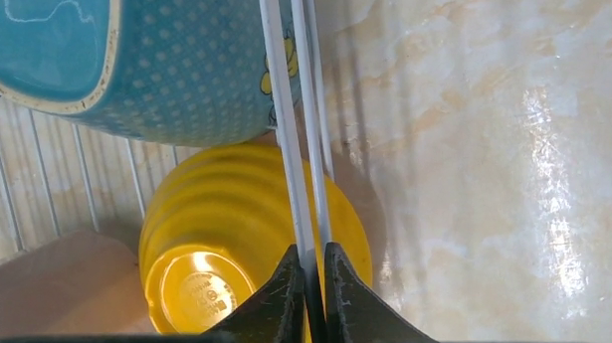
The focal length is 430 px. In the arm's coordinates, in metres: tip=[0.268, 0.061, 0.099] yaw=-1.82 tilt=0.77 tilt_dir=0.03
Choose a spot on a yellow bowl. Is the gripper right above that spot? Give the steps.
Yellow bowl: pixel (217, 238)
Going straight down, the gripper lands at: (350, 222)
Gap right in the image: about -0.042 m
Gap up in the image: about 0.001 m
Image right, in the arm's axes = (cos(yaw), sin(yaw)) = (cos(-1.82), sin(-1.82)) = (-0.247, -0.969)
Image up, in the arm's axes = (-sin(yaw), cos(yaw)) = (0.969, -0.247)
Move = gap right * image right + gap up * image up = -0.042 * (-0.247, -0.969) + 0.001 * (0.969, -0.247) = (0.011, 0.040) m
Goal = tip + move = (0.268, 0.061) + (0.011, 0.040) = (0.279, 0.101) m
Length of the move = sqrt(0.011^2 + 0.040^2) = 0.041 m
Lined up (within 0.02 m)? 0.041 >= 0.02, so no
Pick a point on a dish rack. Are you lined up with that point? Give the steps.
Dish rack: pixel (27, 178)
Going straight down, the gripper lands at: (350, 222)
Gap right in the image: about -0.225 m
Gap up in the image: about 0.010 m
Image right, in the arm's axes = (cos(yaw), sin(yaw)) = (cos(-1.82), sin(-1.82)) = (-0.247, -0.969)
Image up, in the arm's axes = (-sin(yaw), cos(yaw)) = (0.969, -0.247)
Move = gap right * image right + gap up * image up = -0.225 * (-0.247, -0.969) + 0.010 * (0.969, -0.247) = (0.065, 0.216) m
Goal = tip + move = (0.268, 0.061) + (0.065, 0.216) = (0.333, 0.277) m
Length of the move = sqrt(0.065^2 + 0.216^2) = 0.226 m
Lined up (within 0.02 m)? 0.226 >= 0.02, so no
